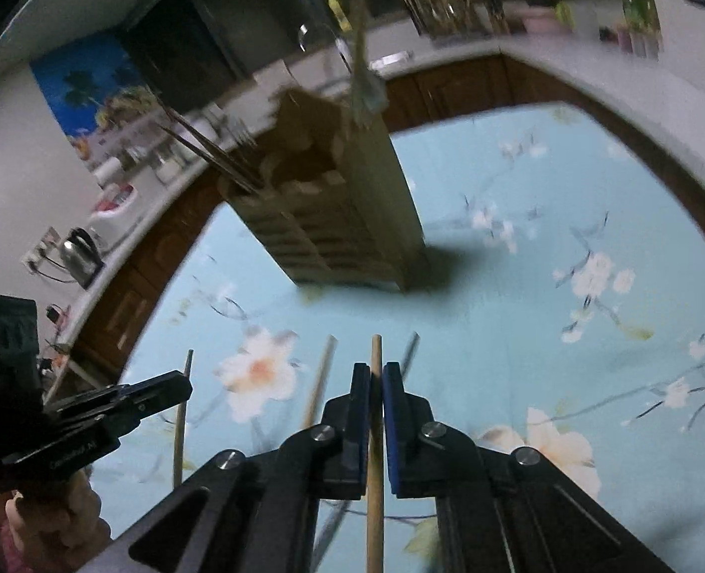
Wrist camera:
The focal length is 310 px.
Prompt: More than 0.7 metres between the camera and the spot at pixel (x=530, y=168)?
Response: No

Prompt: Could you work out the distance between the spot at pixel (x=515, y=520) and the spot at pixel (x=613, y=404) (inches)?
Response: Around 5.7 inches.

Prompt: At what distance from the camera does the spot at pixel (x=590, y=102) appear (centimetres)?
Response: 33.9 centimetres.

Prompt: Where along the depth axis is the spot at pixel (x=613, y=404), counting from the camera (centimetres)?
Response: That's 12.3 centimetres.

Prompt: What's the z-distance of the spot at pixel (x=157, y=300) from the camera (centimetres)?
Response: Around 105.8 centimetres.

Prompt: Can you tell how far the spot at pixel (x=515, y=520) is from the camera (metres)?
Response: Approximately 0.046 metres.

